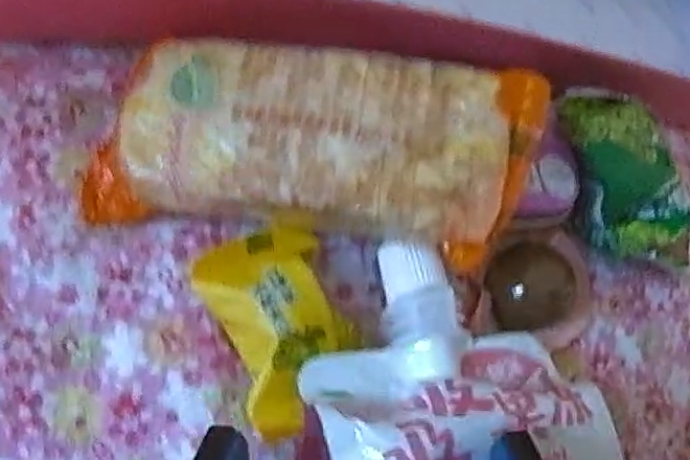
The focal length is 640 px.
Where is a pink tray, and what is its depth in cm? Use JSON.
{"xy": [223, 0], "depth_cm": 14.0}
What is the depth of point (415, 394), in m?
0.132
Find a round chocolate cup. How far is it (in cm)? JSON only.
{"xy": [531, 286], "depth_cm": 17.0}
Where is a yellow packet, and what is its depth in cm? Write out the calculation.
Pixel: (276, 320)
Edges: (233, 350), (334, 308)
Apparent size = sqrt((334 - 233)^2 + (350 - 308)^2) = 109 px
True size ≈ 2.4 cm
Distance = focal length * true size / apparent size = 640 * 2.4 / 109 = 14.1 cm
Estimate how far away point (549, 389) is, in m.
0.142
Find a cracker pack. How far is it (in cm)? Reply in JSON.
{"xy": [307, 136], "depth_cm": 13.7}
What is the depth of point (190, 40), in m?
0.154
